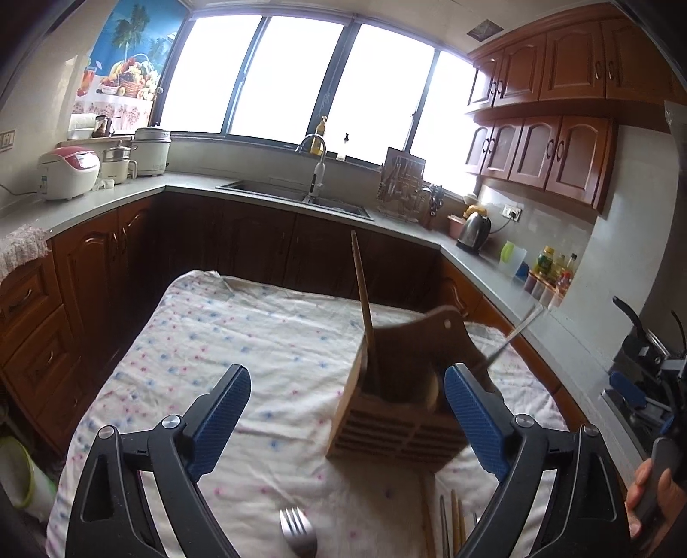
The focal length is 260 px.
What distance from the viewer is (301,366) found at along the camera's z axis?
1.266 feet

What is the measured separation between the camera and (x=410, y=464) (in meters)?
0.259

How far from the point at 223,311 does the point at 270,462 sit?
0.938 ft

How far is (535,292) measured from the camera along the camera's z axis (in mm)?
1051

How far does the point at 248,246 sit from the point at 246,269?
121 mm

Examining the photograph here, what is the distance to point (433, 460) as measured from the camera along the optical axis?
0.827 ft

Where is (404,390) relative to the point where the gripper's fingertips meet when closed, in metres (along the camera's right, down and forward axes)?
(0.060, 0.061, 0.123)

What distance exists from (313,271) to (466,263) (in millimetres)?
706

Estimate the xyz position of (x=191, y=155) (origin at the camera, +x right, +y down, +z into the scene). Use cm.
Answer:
(-103.1, -93.4, 137.5)

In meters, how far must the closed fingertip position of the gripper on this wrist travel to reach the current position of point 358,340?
0.347

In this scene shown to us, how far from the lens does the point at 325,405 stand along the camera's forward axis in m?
0.335

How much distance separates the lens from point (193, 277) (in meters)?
0.484

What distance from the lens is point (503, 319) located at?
2.631 feet

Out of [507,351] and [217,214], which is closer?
[507,351]

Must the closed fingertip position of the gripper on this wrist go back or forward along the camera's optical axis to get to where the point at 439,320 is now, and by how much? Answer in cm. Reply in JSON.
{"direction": "forward", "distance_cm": 11.4}

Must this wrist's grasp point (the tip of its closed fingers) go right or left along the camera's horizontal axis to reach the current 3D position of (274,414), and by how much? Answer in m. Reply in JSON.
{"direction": "left", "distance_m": 0.088}

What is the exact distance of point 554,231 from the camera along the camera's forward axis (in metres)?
1.114

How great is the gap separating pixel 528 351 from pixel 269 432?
73.7 centimetres

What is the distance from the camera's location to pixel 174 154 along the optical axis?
1354 millimetres

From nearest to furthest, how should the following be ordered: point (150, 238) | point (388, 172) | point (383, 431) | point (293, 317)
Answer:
point (383, 431) < point (293, 317) < point (150, 238) < point (388, 172)

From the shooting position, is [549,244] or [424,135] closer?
[549,244]

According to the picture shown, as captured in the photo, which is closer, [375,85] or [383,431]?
[383,431]

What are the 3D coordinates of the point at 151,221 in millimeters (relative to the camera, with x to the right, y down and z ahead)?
(-963, -368, 1023)

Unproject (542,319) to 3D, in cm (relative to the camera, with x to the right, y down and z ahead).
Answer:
(72.6, 9.1, 78.8)

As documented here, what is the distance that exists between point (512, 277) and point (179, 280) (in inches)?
58.39

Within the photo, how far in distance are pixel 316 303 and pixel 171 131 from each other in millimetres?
1822

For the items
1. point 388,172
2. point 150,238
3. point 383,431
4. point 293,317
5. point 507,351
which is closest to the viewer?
point 383,431
